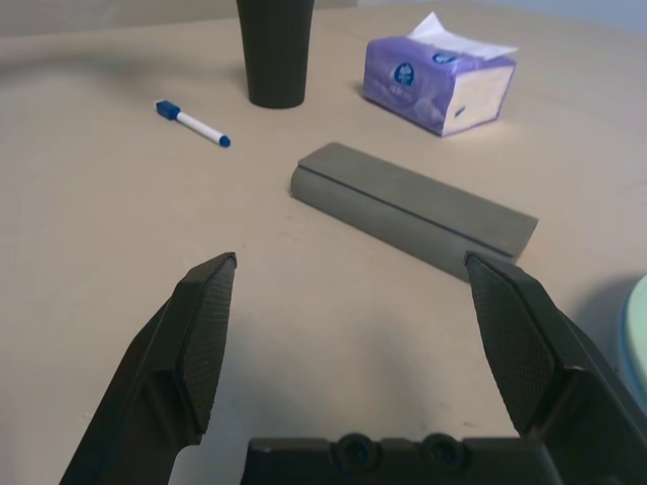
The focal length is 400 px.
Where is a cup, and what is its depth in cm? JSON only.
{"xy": [275, 25], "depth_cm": 36.9}
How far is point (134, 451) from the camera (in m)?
0.069
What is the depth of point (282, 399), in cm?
18.0
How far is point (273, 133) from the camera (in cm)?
38.4
